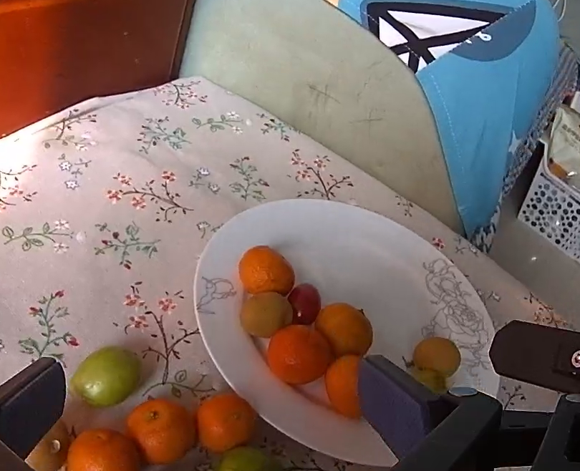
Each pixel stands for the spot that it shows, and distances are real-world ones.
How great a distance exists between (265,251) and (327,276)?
6.1cm

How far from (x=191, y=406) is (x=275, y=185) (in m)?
0.205

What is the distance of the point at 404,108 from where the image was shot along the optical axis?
42.2 cm

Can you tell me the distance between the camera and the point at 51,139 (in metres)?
0.368

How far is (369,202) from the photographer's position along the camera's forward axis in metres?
0.429

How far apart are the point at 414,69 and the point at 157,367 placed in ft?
0.951

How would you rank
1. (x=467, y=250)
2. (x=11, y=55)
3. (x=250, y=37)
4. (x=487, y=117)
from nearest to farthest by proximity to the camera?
(x=11, y=55), (x=487, y=117), (x=467, y=250), (x=250, y=37)

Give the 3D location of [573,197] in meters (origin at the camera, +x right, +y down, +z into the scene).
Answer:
(0.671, -0.088, 1.133)

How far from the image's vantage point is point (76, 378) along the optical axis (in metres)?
0.229

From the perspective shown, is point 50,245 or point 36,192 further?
point 36,192

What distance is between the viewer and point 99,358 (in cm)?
23.4

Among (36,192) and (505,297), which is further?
(505,297)

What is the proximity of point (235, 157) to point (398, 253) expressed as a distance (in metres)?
0.149

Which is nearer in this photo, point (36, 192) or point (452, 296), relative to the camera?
point (36, 192)

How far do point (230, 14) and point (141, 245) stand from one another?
0.851 feet

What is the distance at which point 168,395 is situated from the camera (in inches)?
10.11

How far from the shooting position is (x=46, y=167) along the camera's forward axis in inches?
13.66

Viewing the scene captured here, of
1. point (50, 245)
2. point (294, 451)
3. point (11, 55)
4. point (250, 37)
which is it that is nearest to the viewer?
point (294, 451)

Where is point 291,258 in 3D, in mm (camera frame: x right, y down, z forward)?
(1, 15, 353)

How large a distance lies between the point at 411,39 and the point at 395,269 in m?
0.178

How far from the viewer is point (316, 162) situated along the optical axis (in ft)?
1.465

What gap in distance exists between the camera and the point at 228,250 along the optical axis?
0.329 m

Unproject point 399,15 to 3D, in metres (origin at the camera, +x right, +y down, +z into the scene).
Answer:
(0.090, -0.171, 0.390)
